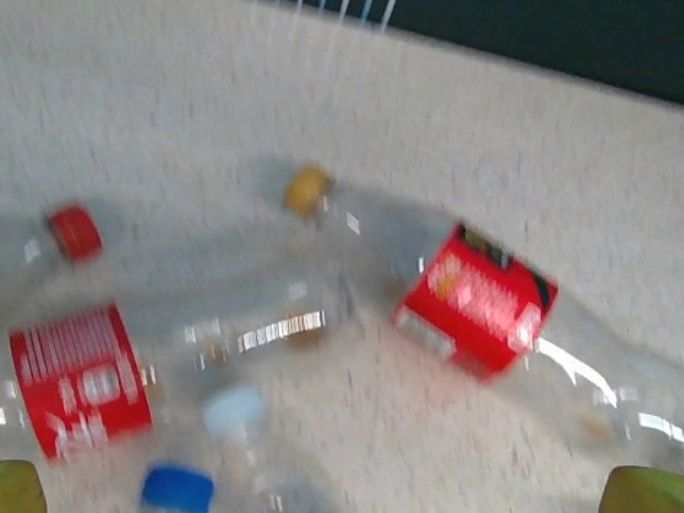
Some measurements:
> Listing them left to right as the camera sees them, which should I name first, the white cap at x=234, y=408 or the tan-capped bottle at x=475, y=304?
the white cap
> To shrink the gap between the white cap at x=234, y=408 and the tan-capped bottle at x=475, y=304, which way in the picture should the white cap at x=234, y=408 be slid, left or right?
right
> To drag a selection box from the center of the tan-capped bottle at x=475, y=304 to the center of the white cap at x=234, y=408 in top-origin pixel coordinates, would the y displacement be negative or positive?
positive
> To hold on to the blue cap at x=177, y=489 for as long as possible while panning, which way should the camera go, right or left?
left
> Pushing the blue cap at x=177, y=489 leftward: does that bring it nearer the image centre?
no
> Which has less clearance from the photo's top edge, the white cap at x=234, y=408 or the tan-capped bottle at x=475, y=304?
the tan-capped bottle
